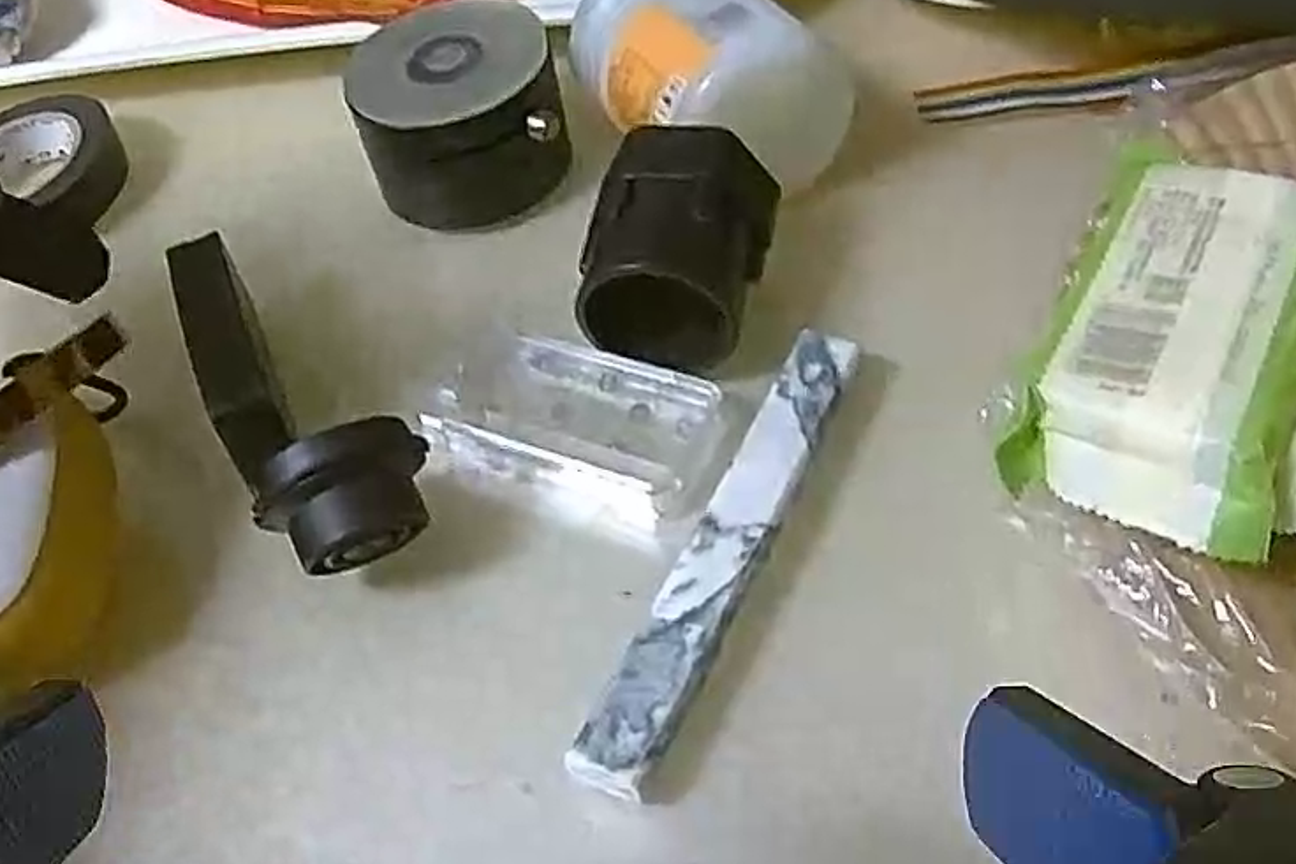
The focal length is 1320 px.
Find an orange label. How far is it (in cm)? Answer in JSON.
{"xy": [659, 58], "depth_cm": 32.4}
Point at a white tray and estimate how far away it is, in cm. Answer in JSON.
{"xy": [92, 18], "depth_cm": 49.4}
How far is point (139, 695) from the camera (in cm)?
28.2
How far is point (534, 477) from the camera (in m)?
0.301
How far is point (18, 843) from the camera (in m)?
0.105
